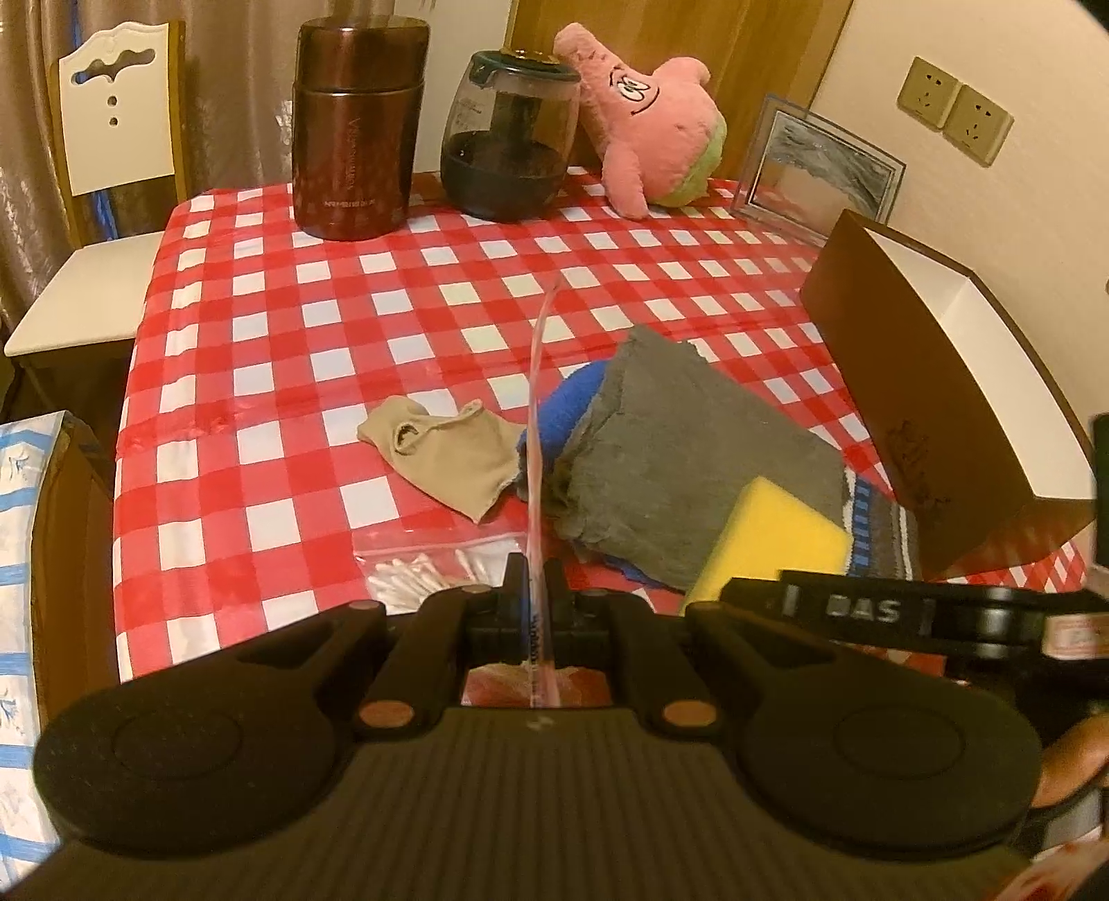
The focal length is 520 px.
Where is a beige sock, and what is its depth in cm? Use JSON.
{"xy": [459, 458], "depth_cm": 26.4}
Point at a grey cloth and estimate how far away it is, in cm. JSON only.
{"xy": [649, 477], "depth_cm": 25.5}
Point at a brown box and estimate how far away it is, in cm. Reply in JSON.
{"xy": [983, 448], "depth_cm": 25.4}
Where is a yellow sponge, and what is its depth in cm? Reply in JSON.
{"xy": [771, 533], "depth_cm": 23.4}
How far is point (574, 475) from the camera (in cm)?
23.7
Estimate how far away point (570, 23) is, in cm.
39.1
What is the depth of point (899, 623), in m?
0.107
